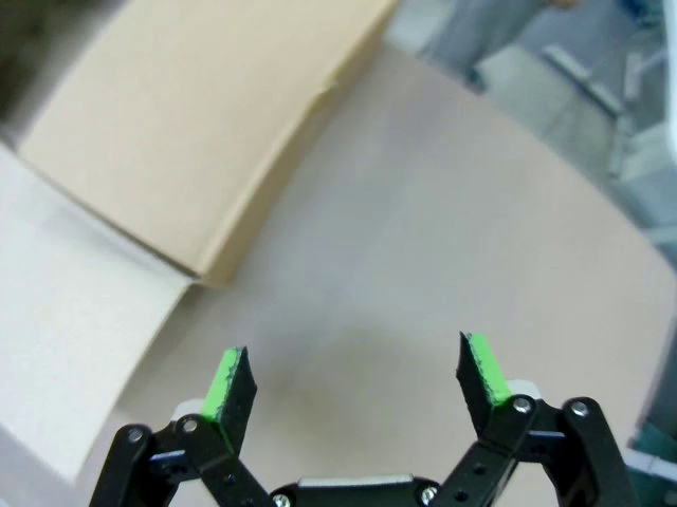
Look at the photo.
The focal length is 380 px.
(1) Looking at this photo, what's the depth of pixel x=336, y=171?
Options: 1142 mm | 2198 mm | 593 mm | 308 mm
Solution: 308 mm
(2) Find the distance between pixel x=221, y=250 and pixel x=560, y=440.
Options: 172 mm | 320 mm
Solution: 172 mm
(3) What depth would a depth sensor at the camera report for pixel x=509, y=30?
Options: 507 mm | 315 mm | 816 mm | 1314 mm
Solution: 816 mm
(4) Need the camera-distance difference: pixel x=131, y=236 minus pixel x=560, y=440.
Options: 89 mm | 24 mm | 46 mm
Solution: 89 mm
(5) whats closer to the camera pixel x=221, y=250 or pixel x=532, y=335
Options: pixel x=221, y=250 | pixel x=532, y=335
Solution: pixel x=221, y=250
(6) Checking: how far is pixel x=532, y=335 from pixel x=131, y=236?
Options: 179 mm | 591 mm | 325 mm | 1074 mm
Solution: 325 mm
